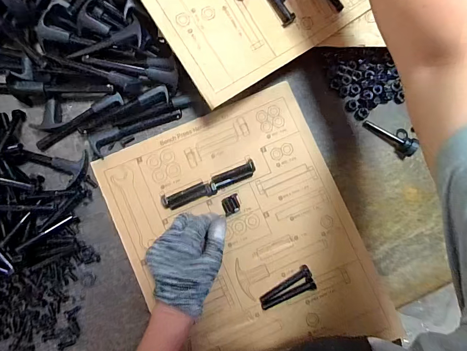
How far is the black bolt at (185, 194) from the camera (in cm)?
40.1
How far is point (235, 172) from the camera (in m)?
0.40
